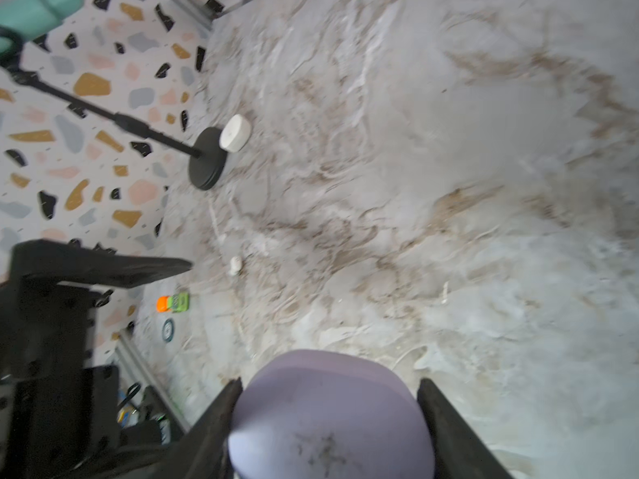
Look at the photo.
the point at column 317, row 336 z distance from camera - 31.3 cm.
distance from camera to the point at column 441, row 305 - 23.4 cm.
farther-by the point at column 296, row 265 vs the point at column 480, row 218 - 12.4 cm.
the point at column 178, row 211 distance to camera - 58.8 cm.
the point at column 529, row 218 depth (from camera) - 20.4 cm.
